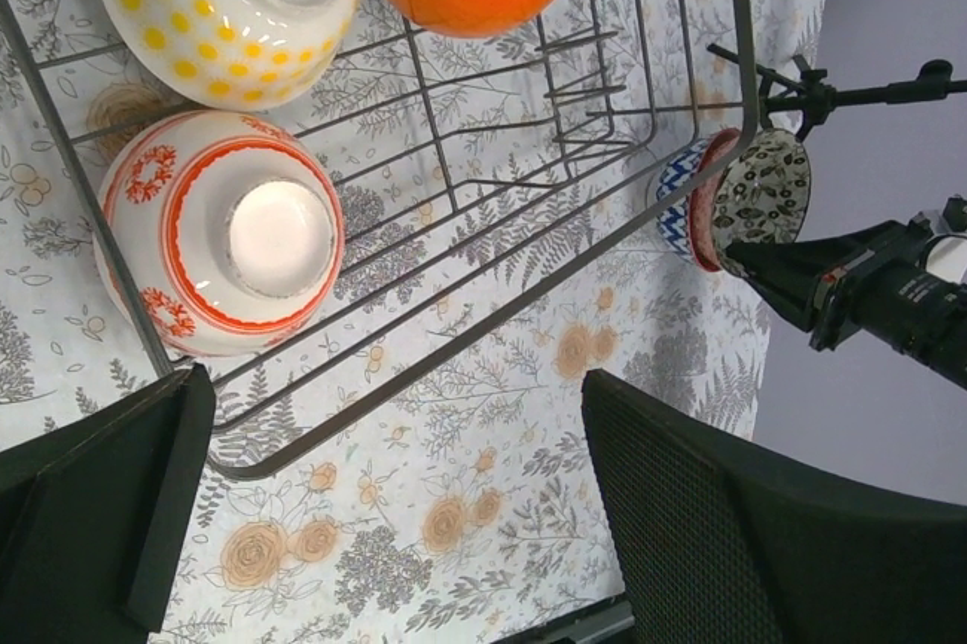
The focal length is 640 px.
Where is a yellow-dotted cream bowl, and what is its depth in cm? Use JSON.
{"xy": [229, 0], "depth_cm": 24.2}
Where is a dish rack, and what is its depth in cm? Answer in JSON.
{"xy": [576, 139], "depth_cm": 48.6}
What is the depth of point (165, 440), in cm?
11.9
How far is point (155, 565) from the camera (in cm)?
11.4
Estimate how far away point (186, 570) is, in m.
0.338
